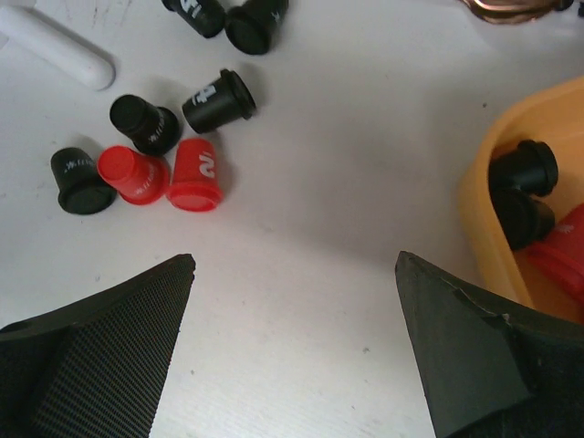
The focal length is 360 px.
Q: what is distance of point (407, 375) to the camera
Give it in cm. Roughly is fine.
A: It's 23 centimetres away.
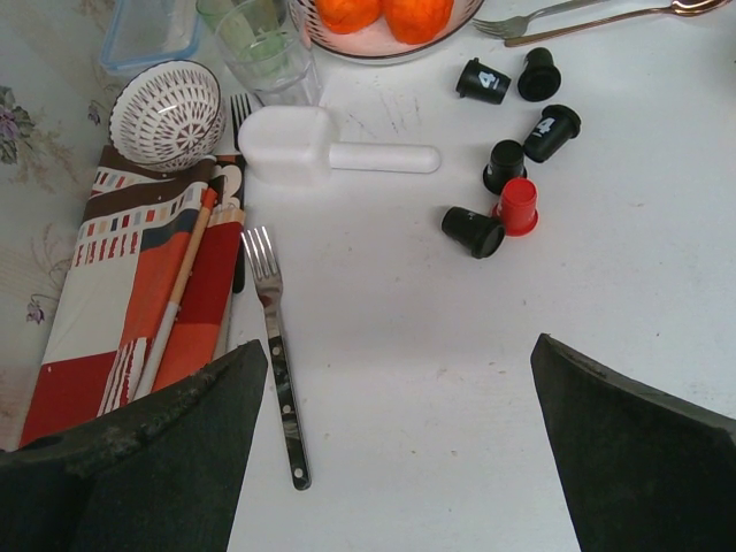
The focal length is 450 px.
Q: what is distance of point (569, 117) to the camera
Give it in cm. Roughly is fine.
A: It's 37 centimetres away.
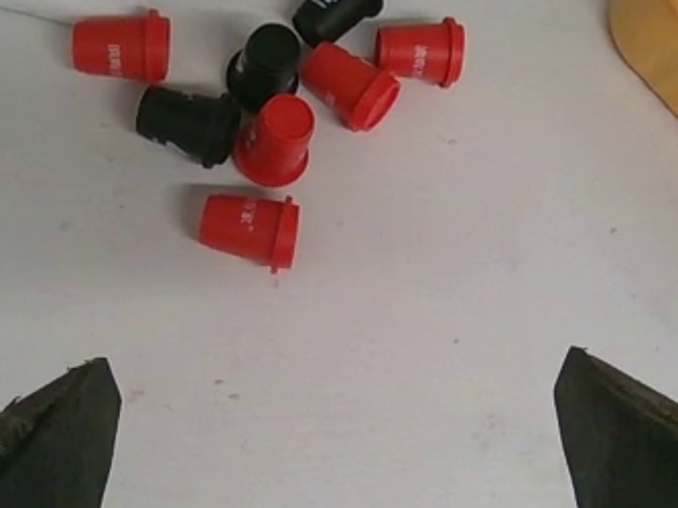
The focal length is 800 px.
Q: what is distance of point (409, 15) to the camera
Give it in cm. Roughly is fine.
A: It's 45 centimetres away.
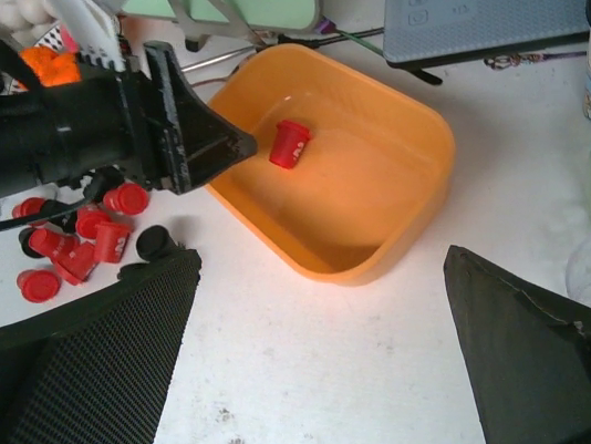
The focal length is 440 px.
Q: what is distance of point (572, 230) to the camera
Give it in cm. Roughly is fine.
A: It's 32 centimetres away.
